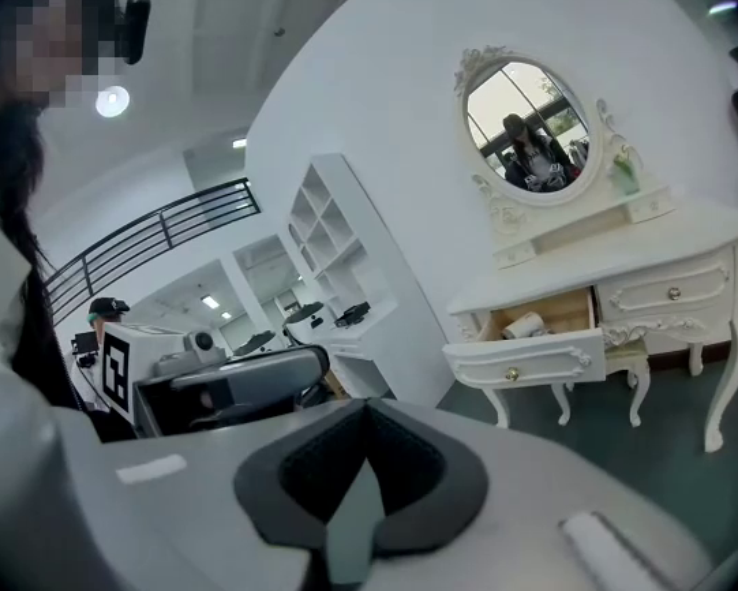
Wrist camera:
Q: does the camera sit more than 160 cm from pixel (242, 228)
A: Yes.
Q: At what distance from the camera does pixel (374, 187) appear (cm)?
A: 125.3 cm.
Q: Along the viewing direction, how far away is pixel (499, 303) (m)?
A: 0.556 m.
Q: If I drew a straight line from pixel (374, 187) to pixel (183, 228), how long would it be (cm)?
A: 310.7 cm.
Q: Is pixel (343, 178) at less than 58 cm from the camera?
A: No.
